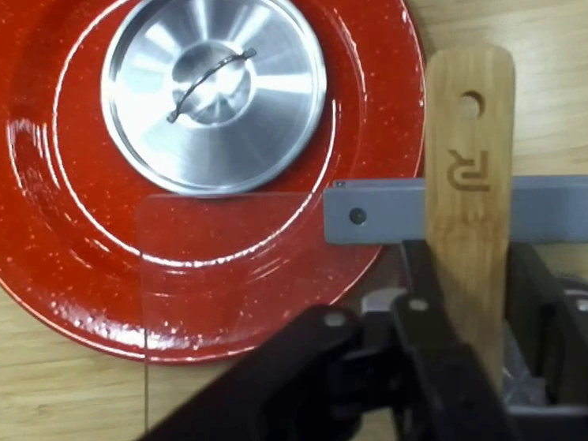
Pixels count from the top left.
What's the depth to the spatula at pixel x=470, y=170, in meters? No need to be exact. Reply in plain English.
Roughly 0.15m from the viewpoint.
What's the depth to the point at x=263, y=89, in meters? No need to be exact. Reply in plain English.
Roughly 0.31m from the viewpoint.
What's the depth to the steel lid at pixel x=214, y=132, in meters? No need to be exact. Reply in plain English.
Roughly 0.31m from the viewpoint.
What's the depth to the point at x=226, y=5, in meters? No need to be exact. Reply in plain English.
Roughly 0.31m from the viewpoint.
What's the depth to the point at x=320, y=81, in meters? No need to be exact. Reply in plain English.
Roughly 0.30m from the viewpoint.
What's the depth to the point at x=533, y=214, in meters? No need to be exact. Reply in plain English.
Roughly 0.21m from the viewpoint.
